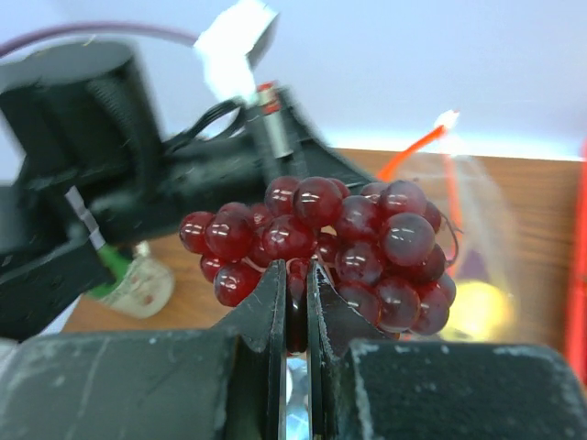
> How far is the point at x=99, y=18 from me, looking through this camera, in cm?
61.5 centimetres
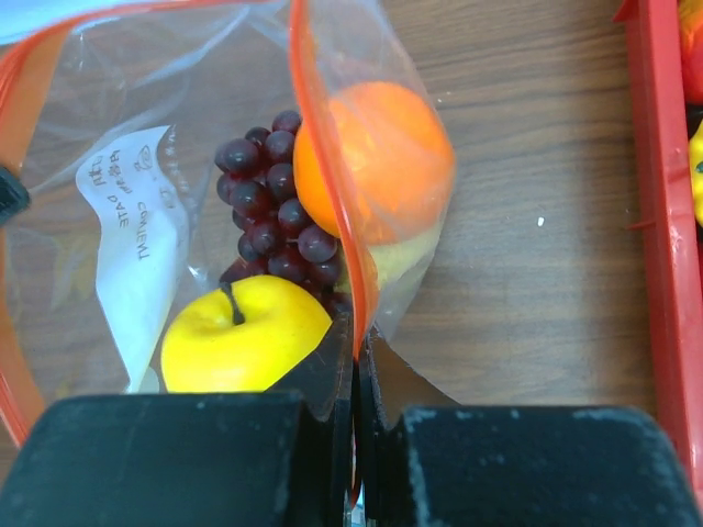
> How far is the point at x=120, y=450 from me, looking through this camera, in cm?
3.1 centimetres
